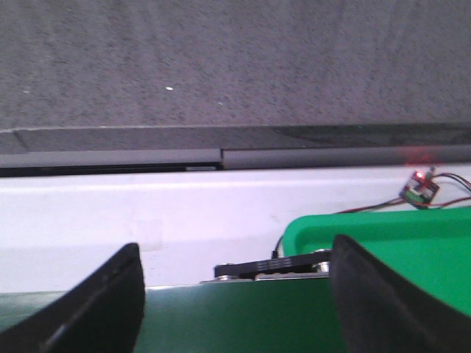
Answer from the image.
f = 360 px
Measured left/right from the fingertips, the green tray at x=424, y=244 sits 212 millimetres right.
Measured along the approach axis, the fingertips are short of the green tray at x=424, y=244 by 262 millimetres.
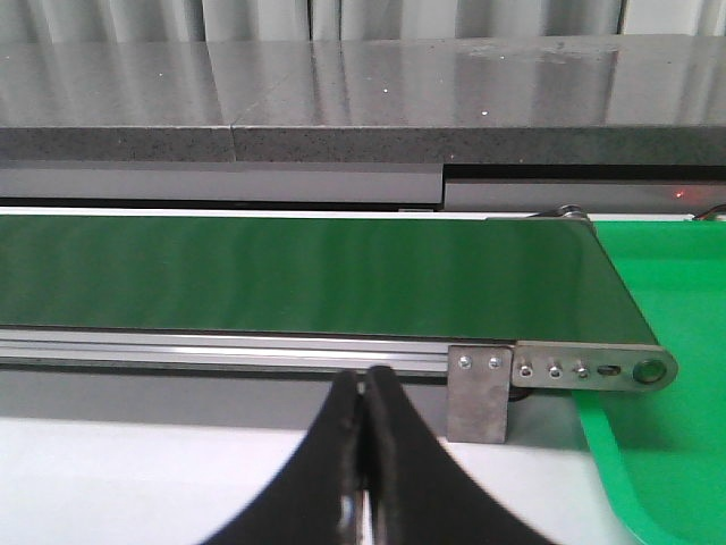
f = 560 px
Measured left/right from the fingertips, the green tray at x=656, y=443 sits 165 millimetres right.
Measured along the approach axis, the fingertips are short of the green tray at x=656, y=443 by 168 millimetres.
